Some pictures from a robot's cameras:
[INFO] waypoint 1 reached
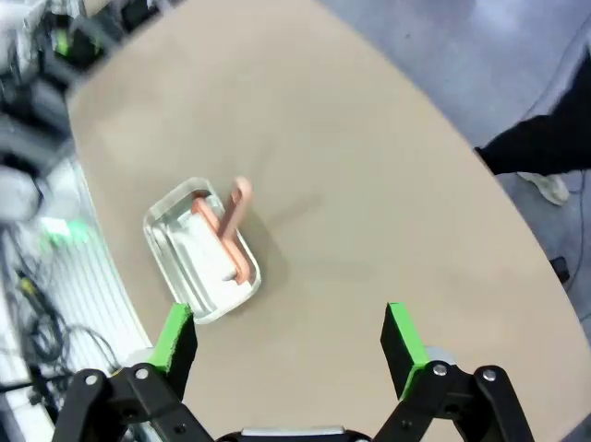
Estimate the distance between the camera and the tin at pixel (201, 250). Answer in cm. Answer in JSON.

{"answer_cm": 50.8}

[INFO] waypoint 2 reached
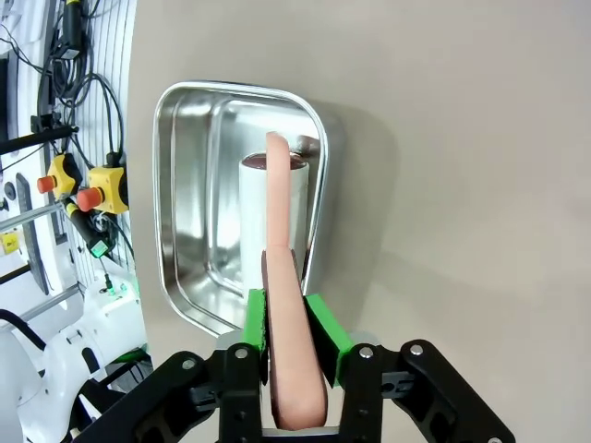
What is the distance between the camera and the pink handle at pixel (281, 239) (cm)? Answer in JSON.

{"answer_cm": 16.3}

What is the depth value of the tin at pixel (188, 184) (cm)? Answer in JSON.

{"answer_cm": 25.5}

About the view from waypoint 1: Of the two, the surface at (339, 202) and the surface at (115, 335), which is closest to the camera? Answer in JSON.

{"answer": "surface at (339, 202)"}

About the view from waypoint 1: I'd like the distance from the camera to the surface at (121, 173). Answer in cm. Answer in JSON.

{"answer_cm": 56.8}

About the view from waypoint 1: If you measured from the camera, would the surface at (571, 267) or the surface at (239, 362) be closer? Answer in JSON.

{"answer": "surface at (239, 362)"}

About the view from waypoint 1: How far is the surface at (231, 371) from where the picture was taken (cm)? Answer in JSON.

{"answer_cm": 46.7}

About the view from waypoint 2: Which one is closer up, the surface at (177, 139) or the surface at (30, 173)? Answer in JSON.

{"answer": "surface at (177, 139)"}

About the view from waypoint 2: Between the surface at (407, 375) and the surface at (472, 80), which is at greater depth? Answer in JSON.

{"answer": "surface at (472, 80)"}

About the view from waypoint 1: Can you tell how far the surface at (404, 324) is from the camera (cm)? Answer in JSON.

{"answer_cm": 11.8}

